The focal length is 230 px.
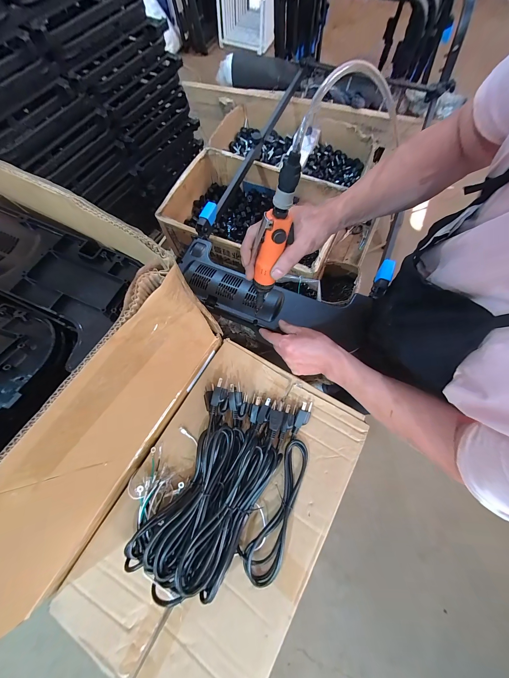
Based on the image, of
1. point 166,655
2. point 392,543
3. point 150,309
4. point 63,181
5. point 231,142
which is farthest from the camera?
point 392,543

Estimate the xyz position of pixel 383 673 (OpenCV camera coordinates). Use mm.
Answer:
(565, 1467, 1017)

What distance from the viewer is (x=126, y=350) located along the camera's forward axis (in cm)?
24.7

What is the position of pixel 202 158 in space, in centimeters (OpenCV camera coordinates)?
(-17.9, -62.2, 80.2)

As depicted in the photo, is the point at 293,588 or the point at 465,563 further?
the point at 465,563

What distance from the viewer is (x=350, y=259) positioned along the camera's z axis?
3.001 feet

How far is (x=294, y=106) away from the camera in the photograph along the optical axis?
0.883 m

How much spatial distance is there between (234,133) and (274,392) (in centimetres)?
109.6

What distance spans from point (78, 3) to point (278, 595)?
1933 mm

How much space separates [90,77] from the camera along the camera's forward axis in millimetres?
997

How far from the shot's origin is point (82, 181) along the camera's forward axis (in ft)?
3.862

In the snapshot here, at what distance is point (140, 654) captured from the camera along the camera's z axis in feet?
1.167

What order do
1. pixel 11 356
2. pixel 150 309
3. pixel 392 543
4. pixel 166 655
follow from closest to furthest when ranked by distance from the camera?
pixel 150 309 < pixel 11 356 < pixel 166 655 < pixel 392 543

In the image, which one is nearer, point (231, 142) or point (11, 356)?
point (11, 356)

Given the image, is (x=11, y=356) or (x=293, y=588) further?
(x=293, y=588)

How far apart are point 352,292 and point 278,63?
40.53 inches

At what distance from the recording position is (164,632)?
1.215 feet

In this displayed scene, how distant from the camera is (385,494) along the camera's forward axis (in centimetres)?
149.6

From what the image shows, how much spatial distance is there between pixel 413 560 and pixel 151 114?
2802 mm

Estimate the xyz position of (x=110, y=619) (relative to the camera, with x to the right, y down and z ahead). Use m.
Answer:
(-0.229, 0.445, 0.369)

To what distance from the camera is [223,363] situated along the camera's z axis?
0.500m

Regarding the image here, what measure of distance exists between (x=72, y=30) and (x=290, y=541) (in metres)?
1.801

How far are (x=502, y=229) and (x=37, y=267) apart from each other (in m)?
0.557
